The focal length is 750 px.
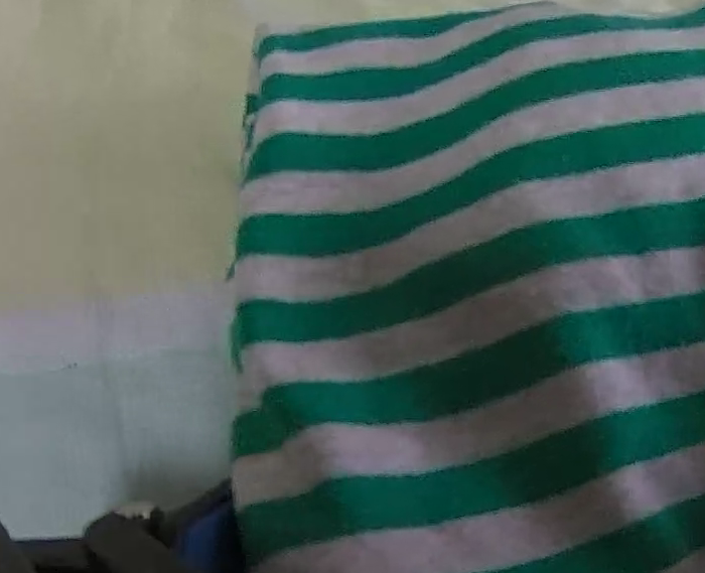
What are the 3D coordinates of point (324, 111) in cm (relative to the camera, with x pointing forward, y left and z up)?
(16.5, 0.7, 3.9)

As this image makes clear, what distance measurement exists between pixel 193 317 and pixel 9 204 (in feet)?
0.231

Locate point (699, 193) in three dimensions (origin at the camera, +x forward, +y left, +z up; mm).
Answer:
(143, -71, 20)

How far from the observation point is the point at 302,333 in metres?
0.139

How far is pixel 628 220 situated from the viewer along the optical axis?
14.1cm

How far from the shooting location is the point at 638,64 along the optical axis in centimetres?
15.7

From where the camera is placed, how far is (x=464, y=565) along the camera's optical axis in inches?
4.50

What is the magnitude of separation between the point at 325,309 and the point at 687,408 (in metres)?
0.070

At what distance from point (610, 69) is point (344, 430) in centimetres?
9.8

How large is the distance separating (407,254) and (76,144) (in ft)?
0.401

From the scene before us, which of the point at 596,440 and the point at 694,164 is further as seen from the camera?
the point at 694,164

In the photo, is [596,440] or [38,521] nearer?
[596,440]

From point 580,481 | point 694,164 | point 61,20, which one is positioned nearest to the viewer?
point 580,481

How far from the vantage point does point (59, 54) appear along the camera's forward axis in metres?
0.232

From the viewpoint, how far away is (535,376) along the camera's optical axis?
12.8 cm

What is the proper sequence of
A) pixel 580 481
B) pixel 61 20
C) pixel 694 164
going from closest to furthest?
pixel 580 481, pixel 694 164, pixel 61 20

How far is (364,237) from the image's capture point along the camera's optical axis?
14.8 cm

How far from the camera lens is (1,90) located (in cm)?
22.4

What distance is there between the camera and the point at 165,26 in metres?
0.239

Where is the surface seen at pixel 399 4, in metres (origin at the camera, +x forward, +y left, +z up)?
(0.246, -0.013, 0.096)

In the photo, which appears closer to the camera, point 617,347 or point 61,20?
point 617,347

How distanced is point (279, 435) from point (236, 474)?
0.011 meters

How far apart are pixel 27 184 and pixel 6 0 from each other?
9.4cm
